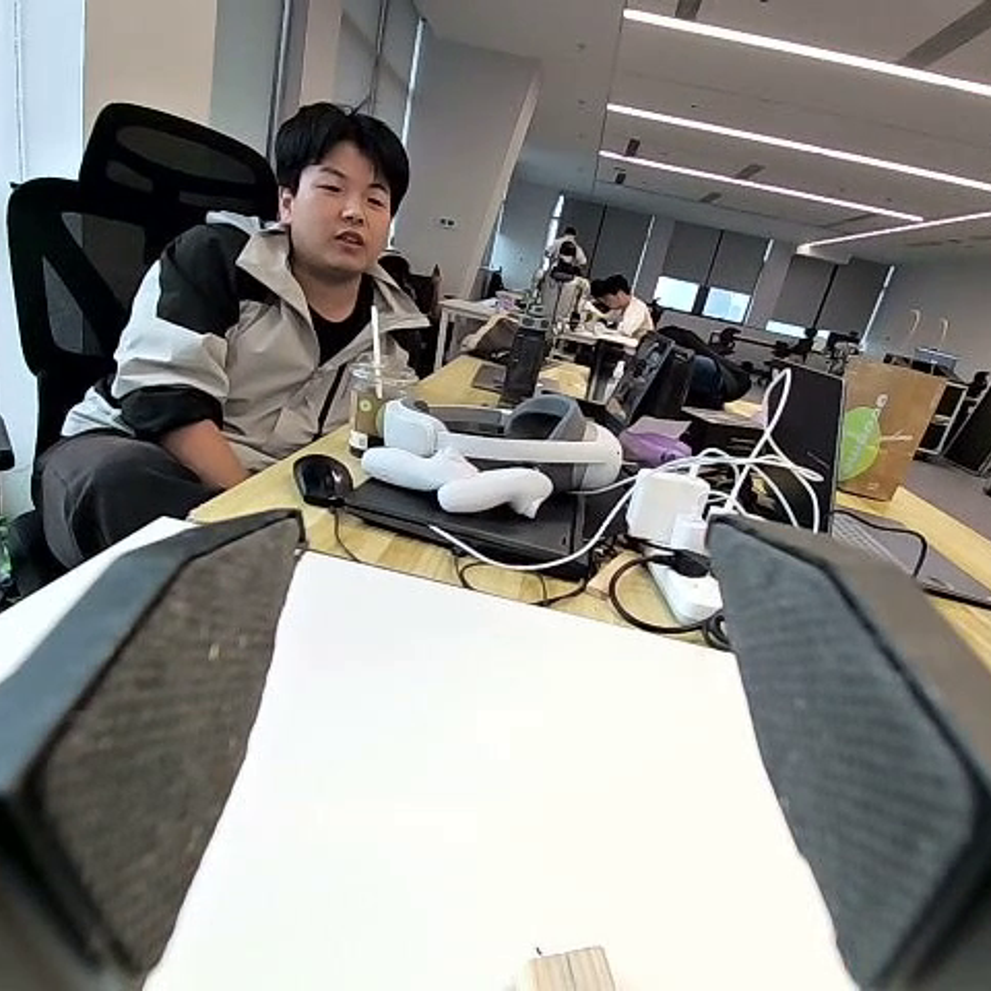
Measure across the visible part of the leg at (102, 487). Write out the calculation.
Real size ≈ 18.6 cm
Edge pixels: (42, 514), (170, 457)
Size in the image = sqrt((170 - 42)^2 + (514 - 457)^2) = 140 px
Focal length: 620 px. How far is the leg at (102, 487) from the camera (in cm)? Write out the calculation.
Depth = focal length * real size / size in the image = 620 * 18.6 / 140 = 82.4 cm
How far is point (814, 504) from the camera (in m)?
0.74
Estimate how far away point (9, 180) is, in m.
1.26
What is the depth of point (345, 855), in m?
0.30
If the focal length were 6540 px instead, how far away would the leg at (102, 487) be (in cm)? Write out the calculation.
Depth = focal length * real size / size in the image = 6540 * 18.6 / 140 = 868.9 cm
